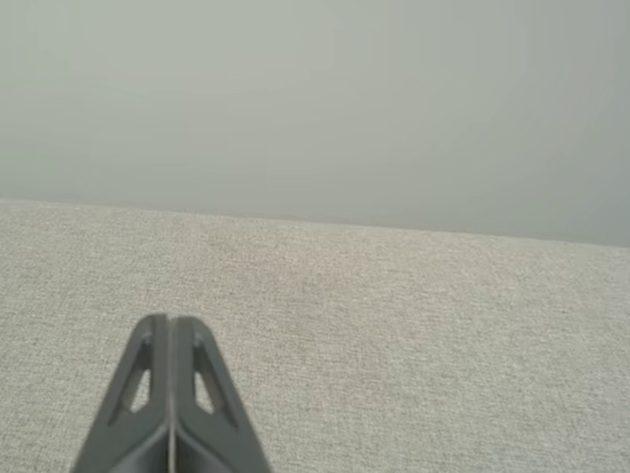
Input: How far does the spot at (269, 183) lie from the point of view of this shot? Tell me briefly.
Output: That's 68.3 cm.
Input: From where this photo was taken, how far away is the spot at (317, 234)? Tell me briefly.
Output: Depth: 45.7 cm.
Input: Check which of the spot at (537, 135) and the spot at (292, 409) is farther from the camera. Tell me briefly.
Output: I think the spot at (537, 135).
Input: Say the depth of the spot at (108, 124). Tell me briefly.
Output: The camera is 63.9 cm from the spot at (108, 124).
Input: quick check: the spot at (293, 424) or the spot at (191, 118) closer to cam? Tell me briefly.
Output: The spot at (293, 424), it seems.
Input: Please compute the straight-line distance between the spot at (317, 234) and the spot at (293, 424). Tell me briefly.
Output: Around 19.9 cm, point to point.
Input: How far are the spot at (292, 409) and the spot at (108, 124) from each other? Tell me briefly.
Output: About 46.0 cm.
